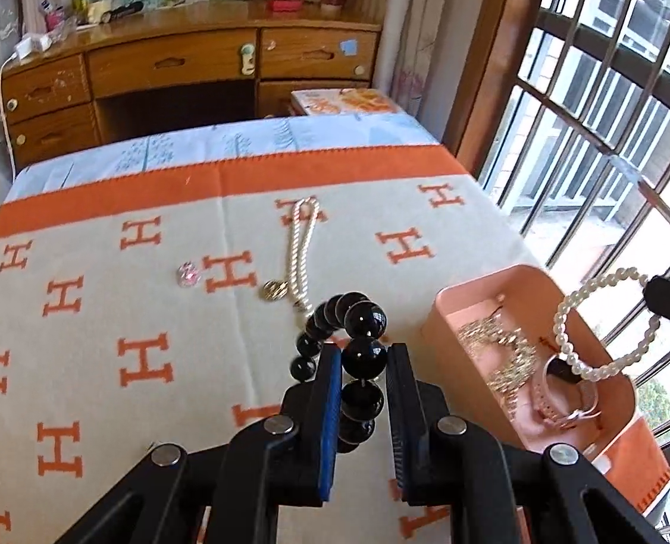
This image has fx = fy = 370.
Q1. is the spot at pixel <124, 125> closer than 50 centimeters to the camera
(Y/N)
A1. N.

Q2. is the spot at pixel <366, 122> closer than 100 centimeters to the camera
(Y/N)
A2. Y.

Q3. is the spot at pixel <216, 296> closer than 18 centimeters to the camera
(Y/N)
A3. N.

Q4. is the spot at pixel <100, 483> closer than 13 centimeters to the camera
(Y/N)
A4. N.

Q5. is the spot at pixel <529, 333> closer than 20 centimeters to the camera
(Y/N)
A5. N.

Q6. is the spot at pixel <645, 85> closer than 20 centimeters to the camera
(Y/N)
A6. N.

